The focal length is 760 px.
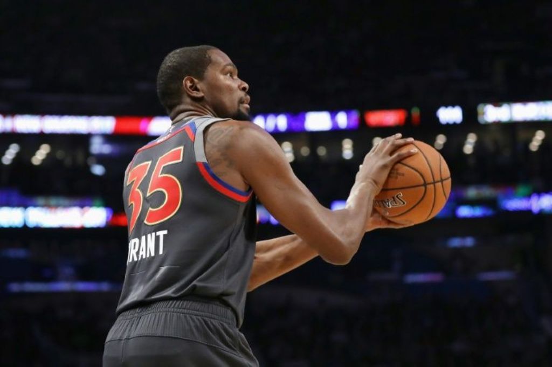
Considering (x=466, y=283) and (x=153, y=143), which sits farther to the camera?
(x=466, y=283)

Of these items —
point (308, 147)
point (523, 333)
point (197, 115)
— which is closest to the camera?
point (197, 115)

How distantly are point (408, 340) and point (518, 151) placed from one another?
718 centimetres

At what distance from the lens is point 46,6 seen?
26.7 meters

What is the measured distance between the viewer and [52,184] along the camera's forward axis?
21469mm

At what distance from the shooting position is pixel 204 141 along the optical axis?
2680 millimetres

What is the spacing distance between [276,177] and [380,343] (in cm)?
1753

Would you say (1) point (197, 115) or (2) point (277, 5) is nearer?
(1) point (197, 115)

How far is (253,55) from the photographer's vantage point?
83.6 feet

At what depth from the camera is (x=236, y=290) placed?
8.51 ft

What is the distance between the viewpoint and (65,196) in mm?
21109

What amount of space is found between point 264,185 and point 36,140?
2082 centimetres

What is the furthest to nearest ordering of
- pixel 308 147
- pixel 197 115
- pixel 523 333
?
pixel 308 147 → pixel 523 333 → pixel 197 115

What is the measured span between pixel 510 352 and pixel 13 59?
57.2 feet

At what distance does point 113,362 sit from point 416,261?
20572 mm

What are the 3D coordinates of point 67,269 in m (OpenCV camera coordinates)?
(-5.90, 2.42, 21.44)

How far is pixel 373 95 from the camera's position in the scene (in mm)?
23266

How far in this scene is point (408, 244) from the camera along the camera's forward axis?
22.7 meters

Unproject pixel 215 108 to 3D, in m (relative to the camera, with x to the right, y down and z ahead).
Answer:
(-0.23, -0.29, 2.95)

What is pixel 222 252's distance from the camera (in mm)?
2592

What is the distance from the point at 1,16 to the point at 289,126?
37.2 feet

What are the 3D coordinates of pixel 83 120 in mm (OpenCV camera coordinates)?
(-5472, -1791, 21562)
